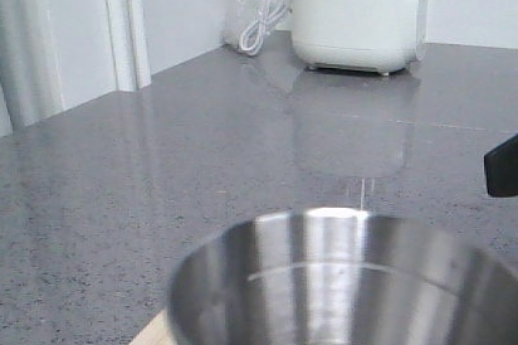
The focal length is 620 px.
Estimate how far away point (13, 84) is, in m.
0.68
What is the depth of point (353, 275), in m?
0.10
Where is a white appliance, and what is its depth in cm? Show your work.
Location: (369, 29)
Edges: (292, 30), (424, 30)
Span in pixels = 424 - 292 = 132 px
Physical span ≈ 21.0 cm
Depth = focal length × physical span / span in pixels = 620 × 21.0 / 132 = 98.6 cm
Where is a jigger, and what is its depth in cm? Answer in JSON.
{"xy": [352, 333], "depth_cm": 10.1}
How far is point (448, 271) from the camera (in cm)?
9.5
